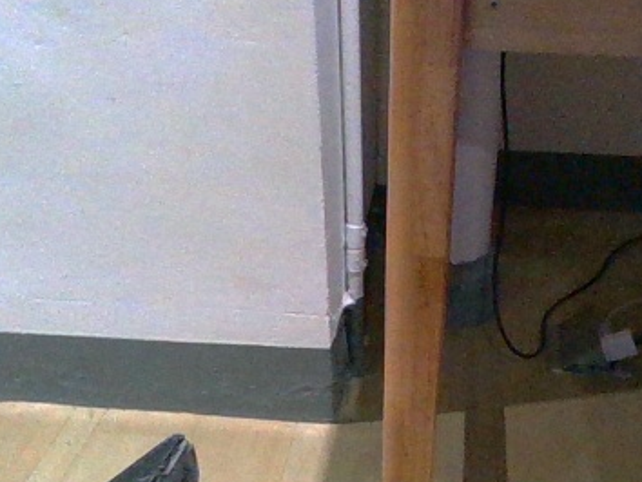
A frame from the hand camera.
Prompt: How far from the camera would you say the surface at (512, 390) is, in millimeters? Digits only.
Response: 985

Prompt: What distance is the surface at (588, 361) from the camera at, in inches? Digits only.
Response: 40.9

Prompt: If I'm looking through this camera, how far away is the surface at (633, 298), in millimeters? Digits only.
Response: 1194

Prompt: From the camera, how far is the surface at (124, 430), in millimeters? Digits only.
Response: 961

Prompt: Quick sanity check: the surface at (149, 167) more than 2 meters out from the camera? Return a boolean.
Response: False

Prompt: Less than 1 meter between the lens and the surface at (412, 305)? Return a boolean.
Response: True

